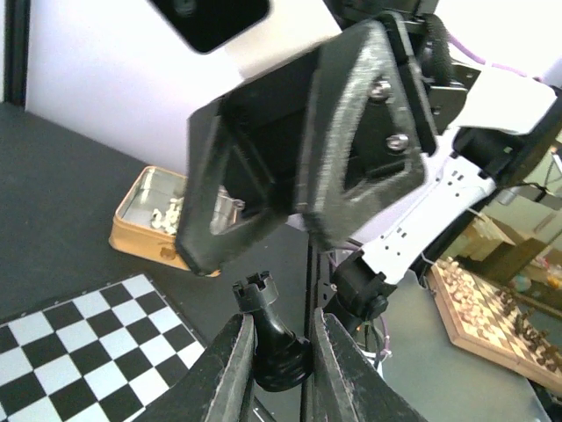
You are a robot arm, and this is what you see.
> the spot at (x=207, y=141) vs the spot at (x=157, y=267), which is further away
the spot at (x=157, y=267)
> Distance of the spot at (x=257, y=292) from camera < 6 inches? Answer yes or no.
yes
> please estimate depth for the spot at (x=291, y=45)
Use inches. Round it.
about 6 inches
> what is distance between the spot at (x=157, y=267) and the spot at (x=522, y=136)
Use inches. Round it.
about 20 inches
